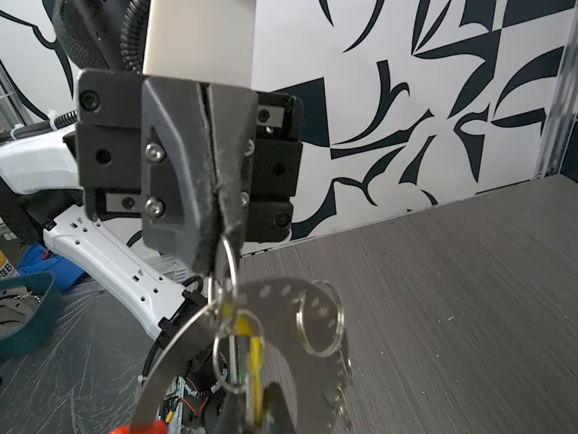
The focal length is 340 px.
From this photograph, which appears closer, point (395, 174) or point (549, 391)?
point (549, 391)

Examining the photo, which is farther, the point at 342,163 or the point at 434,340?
the point at 342,163

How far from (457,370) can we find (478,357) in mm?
36

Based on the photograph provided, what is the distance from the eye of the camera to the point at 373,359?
20.10 inches

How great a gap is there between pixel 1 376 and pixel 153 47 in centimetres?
72.1

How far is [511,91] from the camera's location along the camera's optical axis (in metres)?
0.72

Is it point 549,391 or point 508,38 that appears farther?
point 508,38

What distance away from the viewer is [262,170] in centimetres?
16.1

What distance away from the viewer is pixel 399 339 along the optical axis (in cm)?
52.9

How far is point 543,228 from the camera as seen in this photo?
25.86 inches

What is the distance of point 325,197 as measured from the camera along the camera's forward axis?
0.77 meters

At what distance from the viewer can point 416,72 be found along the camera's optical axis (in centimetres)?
66.0

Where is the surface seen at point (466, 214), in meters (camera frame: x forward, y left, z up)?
(0.717, -0.350, 0.005)

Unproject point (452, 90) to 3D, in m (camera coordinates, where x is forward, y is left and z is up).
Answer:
(0.695, -0.317, 0.233)

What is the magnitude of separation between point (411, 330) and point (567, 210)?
0.40m

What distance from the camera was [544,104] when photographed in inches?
29.52

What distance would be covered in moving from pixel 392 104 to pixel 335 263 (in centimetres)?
31.4
